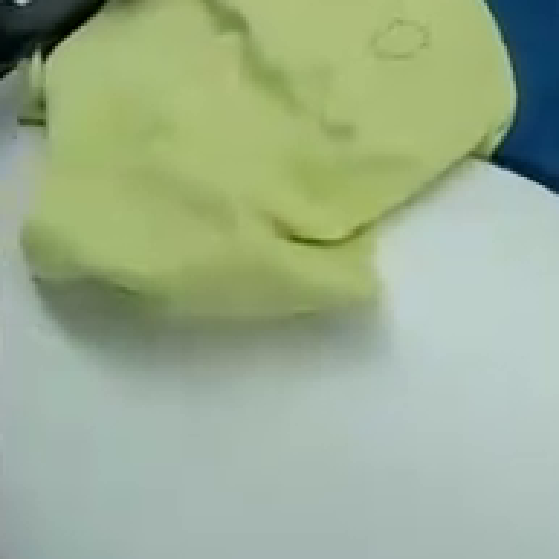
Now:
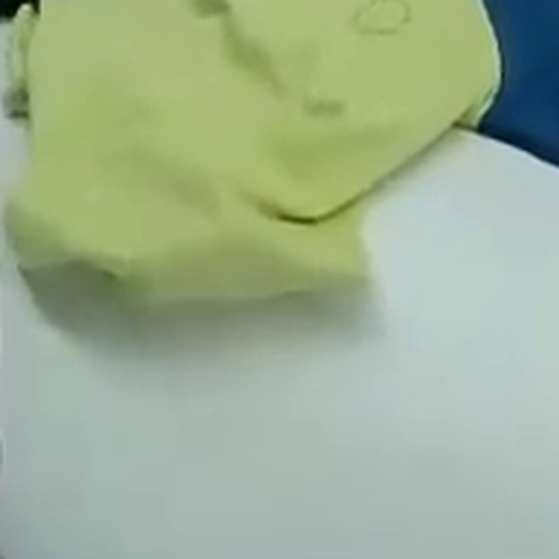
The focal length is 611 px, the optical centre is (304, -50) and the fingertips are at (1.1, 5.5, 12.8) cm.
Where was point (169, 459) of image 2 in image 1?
[176, 469]
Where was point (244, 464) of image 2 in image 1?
[251, 477]
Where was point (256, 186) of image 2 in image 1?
[271, 207]
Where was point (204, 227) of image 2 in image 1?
[219, 245]
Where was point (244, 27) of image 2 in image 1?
[263, 46]
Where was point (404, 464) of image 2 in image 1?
[407, 481]
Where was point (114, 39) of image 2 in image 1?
[133, 52]
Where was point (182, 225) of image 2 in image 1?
[198, 243]
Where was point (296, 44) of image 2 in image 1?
[314, 66]
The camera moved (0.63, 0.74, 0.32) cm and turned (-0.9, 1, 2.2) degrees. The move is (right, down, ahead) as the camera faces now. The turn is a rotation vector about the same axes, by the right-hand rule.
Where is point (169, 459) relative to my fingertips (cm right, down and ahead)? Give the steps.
Match in image 1: (176, 469)
Lens distortion: too large to triangulate
Depth ≈ 15.7 cm
Right of the camera ≈ -4.8 cm
Down from the camera ≈ 18.1 cm
Offset = (right, down, depth) − fingertips = (-4.8, 18.1, 15.7) − (1.1, 5.5, 12.8) = (-5.9, 12.6, 2.9) cm
Between the fingers? no
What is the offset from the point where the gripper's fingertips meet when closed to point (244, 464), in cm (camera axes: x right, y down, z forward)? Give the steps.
Match in image 1: (251, 477)
Lens distortion: too large to triangulate
Depth ≈ 15.4 cm
Right of the camera ≈ -2.0 cm
Down from the camera ≈ 17.7 cm
Offset = (right, down, depth) − fingertips = (-2.0, 17.7, 15.4) − (1.1, 5.5, 12.8) = (-3.1, 12.2, 2.6) cm
Between the fingers? no
